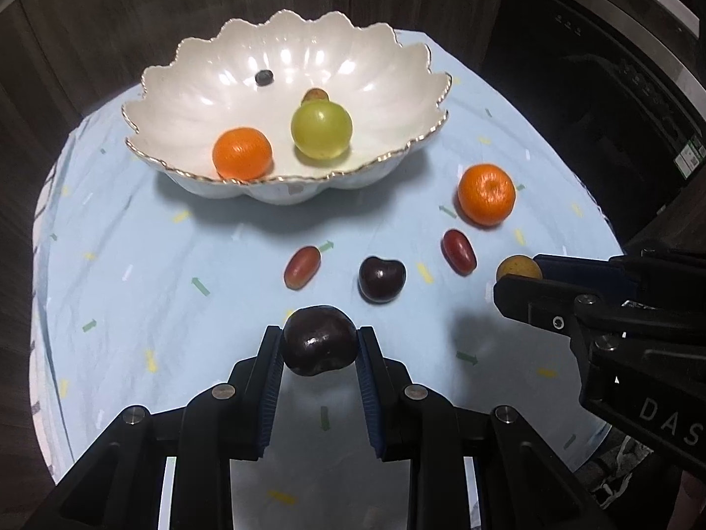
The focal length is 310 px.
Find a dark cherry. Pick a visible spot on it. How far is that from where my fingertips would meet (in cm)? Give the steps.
Where the fingertips would meet: at (318, 338), depth ≈ 13.1 cm
Dark cherry: at (318, 336), depth ≈ 10.7 cm
Ahead = object depth − fingertip depth = 10.7 − 13.1 = -2.4 cm
Right of the fingertips ≈ 0.0 cm
Down from the fingertips ≈ -0.7 cm
Total distance = √(ahead² + right² + down²) = √((-2.4)² + 0.0² + (-0.7)²) = 2.5 cm
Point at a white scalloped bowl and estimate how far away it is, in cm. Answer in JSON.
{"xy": [205, 94], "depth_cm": 28.0}
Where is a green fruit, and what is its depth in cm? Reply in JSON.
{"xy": [321, 126], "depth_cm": 20.9}
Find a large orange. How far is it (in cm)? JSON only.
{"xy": [486, 190], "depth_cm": 19.6}
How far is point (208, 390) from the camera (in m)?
0.079
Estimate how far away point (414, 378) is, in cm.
17.0
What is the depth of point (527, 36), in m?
0.447
